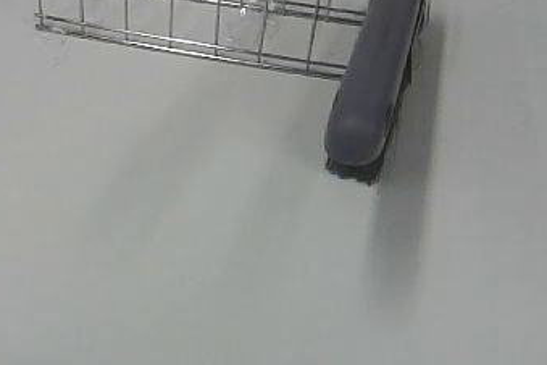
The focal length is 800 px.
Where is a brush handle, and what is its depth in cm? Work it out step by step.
Location: (373, 79)
Edge pixels: (357, 42), (408, 57)
Apparent size = √((408 - 357)² + (57 - 42)²) = 53 px
Real size ≈ 2.9 cm
Distance = focal length × real size / apparent size = 800 × 2.9 / 53 = 43.8 cm
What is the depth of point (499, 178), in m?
0.549
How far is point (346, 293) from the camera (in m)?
0.479
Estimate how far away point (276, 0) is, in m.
0.687
